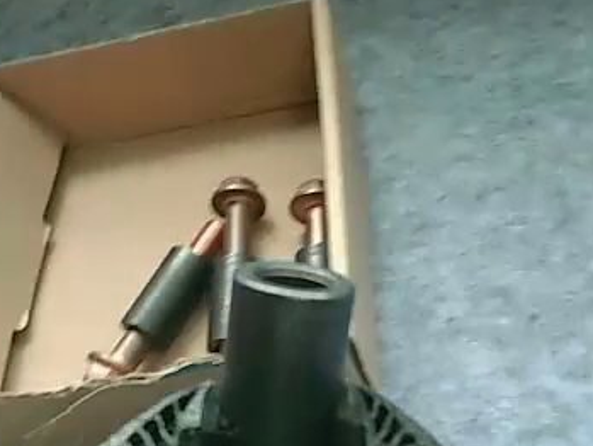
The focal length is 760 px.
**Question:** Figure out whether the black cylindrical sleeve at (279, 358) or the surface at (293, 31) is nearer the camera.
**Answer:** The black cylindrical sleeve at (279, 358).

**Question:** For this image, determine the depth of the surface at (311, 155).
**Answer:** 30.6 cm.

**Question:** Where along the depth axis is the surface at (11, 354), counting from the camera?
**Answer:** 28.0 cm.

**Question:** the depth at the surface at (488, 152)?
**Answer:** 28.5 cm.

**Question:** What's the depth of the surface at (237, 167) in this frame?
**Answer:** 31.3 cm.

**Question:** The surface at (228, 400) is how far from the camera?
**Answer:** 11.1 cm.

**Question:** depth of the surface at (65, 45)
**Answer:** 41.0 cm.

